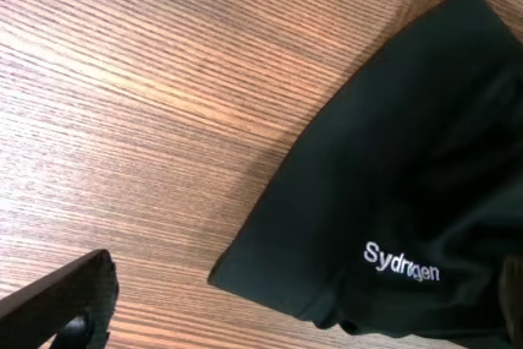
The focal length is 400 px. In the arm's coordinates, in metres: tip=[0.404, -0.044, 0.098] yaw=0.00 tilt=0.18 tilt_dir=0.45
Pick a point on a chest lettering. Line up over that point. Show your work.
Chest lettering: pixel (402, 265)
Spot straight below the gripper: (272, 116)
Offset right in the picture ~ 0.071 m
Offset up in the picture ~ -0.089 m
Picture right, in the arm's axes = (cos(yaw), sin(yaw)) = (cos(0.00), sin(0.00)) = (1.000, 0.000)
Picture up, in the arm's axes = (-sin(yaw), cos(yaw)) = (0.000, 1.000)
Move = offset right * picture right + offset up * picture up = 0.071 * (1.000, 0.000) + (-0.089) * (0.000, 1.000) = (0.071, -0.089) m
Target = tip + move = (0.404, -0.044) + (0.071, -0.089) = (0.475, -0.133) m
Length of the move = sqrt(0.071**2 + (-0.089)**2) = 0.114 m
Lined up before the move (within 0.02 m)? 0.114 >= 0.02, so no
